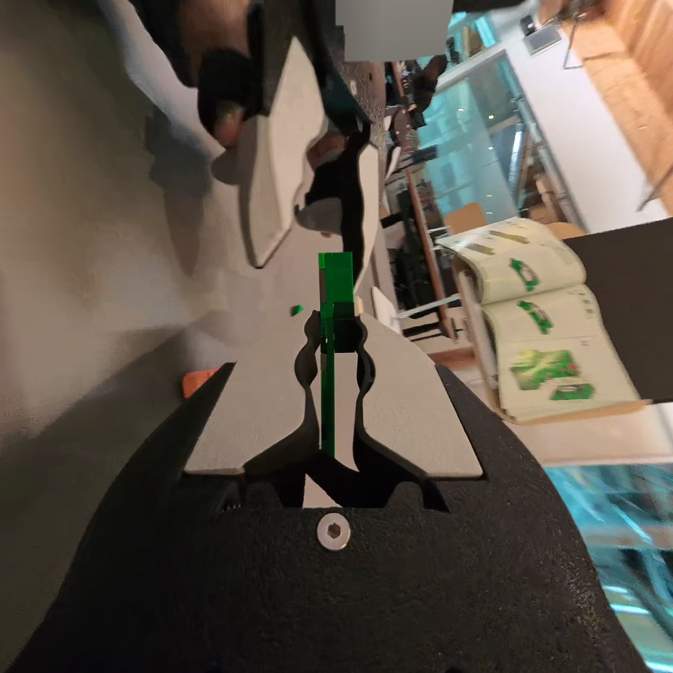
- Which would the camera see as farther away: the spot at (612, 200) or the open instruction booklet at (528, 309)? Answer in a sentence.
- Depth comparison of the spot at (612, 200) and the open instruction booklet at (528, 309): the farther is the spot at (612, 200).
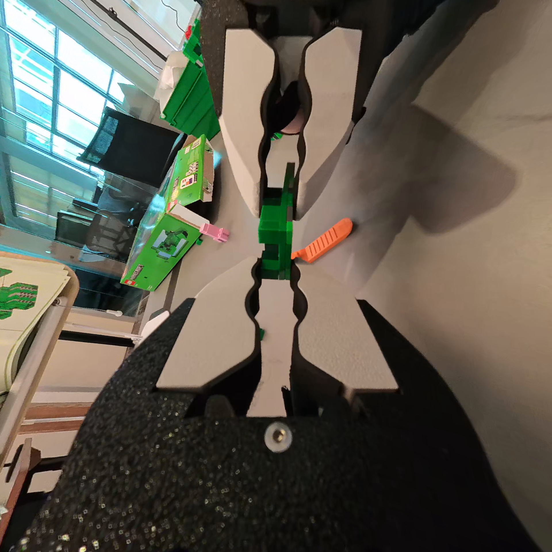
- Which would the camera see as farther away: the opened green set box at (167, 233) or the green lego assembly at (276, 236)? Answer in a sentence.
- Depth comparison of the opened green set box at (167, 233) and the green lego assembly at (276, 236): the farther is the opened green set box.
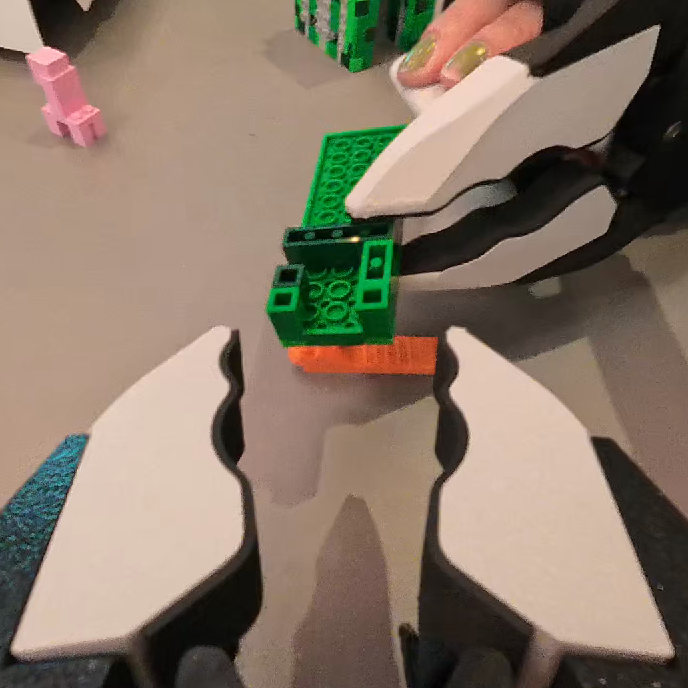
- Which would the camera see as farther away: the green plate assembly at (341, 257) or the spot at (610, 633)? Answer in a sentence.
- Depth comparison of the green plate assembly at (341, 257) and the spot at (610, 633): the farther is the green plate assembly at (341, 257).
